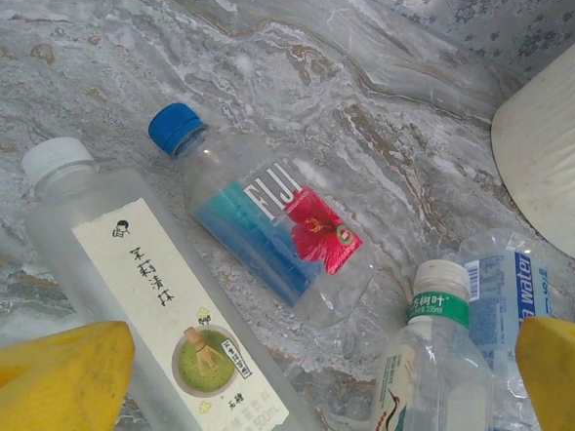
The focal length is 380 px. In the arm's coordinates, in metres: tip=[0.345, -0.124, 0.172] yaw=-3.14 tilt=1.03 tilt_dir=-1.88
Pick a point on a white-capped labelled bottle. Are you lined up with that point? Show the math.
White-capped labelled bottle: pixel (147, 295)
Going straight down, the gripper lands at: (224, 371)
Error right in the picture ~ -0.038 m
Error up in the picture ~ 0.029 m
Picture right, in the arm's axes = (cos(yaw), sin(yaw)) = (cos(-3.14), sin(-3.14)) = (-1.000, -0.002)
Picture up, in the arm's axes = (-sin(yaw), cos(yaw)) = (0.002, -1.000)
Move = error right * picture right + error up * picture up = -0.038 * (-1.000, -0.002) + 0.029 * (0.002, -1.000) = (0.038, -0.029) m
New position = tip + move = (0.345, -0.124) + (0.038, -0.029) = (0.383, -0.153) m
Distance to move = sqrt(0.038**2 + (-0.029)**2) = 0.048 m
Lined up (within 0.02 m)? 0.048 >= 0.02, so no
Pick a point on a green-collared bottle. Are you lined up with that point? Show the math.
Green-collared bottle: pixel (430, 358)
Going straight down, the gripper lands at: (224, 371)
Error right in the picture ~ 0.127 m
Error up in the picture ~ 0.013 m
Picture right, in the arm's axes = (cos(yaw), sin(yaw)) = (cos(-3.14), sin(-3.14)) = (-1.000, -0.002)
Picture up, in the arm's axes = (-sin(yaw), cos(yaw)) = (0.002, -1.000)
Move = error right * picture right + error up * picture up = 0.127 * (-1.000, -0.002) + 0.013 * (0.002, -1.000) = (-0.127, -0.013) m
New position = tip + move = (0.345, -0.124) + (-0.127, -0.013) = (0.218, -0.137) m
Distance to move = sqrt((-0.127)**2 + (-0.013)**2) = 0.128 m
Lined up (within 0.02 m)? 0.128 >= 0.02, so no
